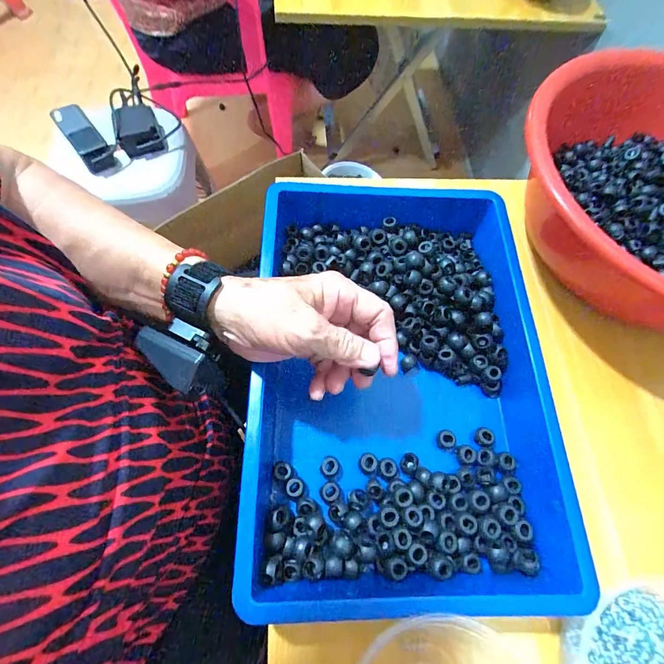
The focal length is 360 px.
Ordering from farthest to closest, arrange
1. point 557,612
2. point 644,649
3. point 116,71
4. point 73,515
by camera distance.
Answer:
1. point 116,71
2. point 644,649
3. point 557,612
4. point 73,515

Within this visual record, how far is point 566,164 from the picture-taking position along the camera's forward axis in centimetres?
43.8

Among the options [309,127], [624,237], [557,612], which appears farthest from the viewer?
[309,127]

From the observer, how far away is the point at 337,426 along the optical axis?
1.098 ft

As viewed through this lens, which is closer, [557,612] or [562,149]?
[557,612]

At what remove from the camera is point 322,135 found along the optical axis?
1163 millimetres

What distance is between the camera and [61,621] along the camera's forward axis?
17.2cm

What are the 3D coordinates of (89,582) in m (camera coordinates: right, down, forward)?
(-0.126, 0.130, 0.187)

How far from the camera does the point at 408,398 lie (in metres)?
0.35

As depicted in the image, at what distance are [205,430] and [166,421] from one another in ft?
0.20

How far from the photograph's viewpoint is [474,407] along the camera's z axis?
1.157 ft

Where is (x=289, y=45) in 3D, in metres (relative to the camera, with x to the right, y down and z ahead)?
(-0.090, -0.601, 0.755)

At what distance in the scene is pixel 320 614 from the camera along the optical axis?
233 millimetres

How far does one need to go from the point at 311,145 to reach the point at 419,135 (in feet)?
1.21

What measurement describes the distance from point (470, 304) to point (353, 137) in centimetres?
100.7

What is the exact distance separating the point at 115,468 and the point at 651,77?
622mm

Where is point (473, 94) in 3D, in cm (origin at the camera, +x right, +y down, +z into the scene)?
(34.6, -58.0, 87.9)

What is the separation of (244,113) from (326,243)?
95.3 centimetres

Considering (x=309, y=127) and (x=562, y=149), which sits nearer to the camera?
(x=562, y=149)

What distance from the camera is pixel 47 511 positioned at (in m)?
0.18

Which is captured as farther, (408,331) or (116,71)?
(116,71)

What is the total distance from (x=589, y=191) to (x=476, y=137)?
752 mm

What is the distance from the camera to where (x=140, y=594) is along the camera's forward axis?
0.784 ft
